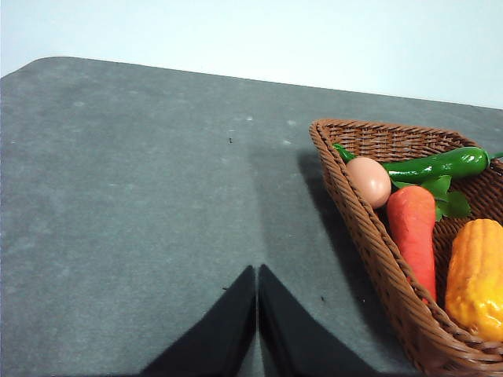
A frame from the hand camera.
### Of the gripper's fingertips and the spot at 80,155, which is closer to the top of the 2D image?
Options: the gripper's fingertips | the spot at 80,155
the spot at 80,155

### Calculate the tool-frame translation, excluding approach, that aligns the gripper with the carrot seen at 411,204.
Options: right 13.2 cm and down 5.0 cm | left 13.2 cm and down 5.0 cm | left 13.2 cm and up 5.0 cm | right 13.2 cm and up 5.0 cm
right 13.2 cm and down 5.0 cm

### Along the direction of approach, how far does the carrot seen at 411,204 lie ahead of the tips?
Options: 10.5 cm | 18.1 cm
18.1 cm

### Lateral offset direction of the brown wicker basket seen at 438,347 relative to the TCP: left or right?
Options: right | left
right

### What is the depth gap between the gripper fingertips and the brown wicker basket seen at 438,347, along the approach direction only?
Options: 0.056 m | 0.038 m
0.038 m

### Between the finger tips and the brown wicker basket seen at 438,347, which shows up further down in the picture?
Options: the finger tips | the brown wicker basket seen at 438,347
the brown wicker basket seen at 438,347

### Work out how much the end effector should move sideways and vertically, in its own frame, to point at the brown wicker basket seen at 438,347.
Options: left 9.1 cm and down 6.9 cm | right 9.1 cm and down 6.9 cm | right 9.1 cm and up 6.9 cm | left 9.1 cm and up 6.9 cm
right 9.1 cm and down 6.9 cm

